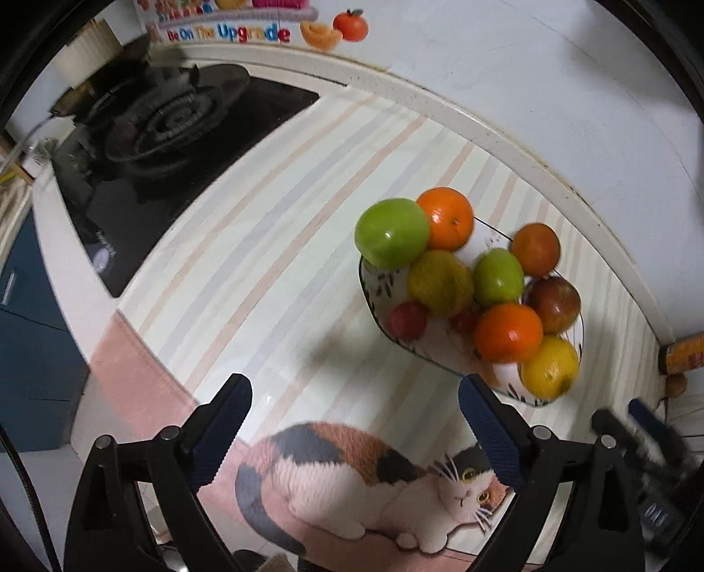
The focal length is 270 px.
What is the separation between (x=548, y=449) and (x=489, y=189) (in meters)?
0.335

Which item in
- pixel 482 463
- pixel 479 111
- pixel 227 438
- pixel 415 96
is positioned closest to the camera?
pixel 227 438

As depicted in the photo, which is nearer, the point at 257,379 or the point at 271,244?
the point at 257,379

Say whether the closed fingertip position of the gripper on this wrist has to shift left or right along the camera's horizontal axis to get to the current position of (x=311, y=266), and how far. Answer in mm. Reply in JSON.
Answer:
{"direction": "left", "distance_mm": 41}

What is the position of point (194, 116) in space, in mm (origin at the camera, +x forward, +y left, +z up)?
(271, 230, 263)

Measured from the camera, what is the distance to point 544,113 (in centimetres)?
21.7

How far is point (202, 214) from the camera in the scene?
0.259 meters

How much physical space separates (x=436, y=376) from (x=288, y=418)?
0.457 feet

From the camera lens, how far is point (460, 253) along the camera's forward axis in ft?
0.859

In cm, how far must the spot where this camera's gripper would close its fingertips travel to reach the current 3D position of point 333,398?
10.8

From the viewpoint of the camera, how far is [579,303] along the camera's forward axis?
0.203 meters

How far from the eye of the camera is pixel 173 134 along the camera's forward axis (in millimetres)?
258

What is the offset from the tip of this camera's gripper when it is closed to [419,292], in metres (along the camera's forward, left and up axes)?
(0.072, -0.050, 0.040)

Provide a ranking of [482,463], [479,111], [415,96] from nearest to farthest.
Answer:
[482,463]
[479,111]
[415,96]

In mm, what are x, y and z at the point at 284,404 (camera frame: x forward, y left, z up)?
(219, 61, -92)

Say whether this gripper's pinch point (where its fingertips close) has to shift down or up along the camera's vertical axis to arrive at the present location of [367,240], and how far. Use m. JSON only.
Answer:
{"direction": "up", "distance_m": 0.078}

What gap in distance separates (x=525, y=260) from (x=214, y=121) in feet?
1.385

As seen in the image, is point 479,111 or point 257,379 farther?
point 479,111

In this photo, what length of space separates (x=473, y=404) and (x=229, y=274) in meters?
0.236

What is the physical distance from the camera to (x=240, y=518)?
0.181 m

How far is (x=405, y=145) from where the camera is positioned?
12.18 inches

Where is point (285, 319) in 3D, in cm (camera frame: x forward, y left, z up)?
(23.8, 6.2, -1.8)

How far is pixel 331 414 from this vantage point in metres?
0.220

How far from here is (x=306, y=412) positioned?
0.218 metres

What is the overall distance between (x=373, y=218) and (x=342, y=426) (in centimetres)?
17.4

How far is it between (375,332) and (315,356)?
0.057 metres

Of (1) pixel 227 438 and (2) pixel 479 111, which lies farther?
(2) pixel 479 111
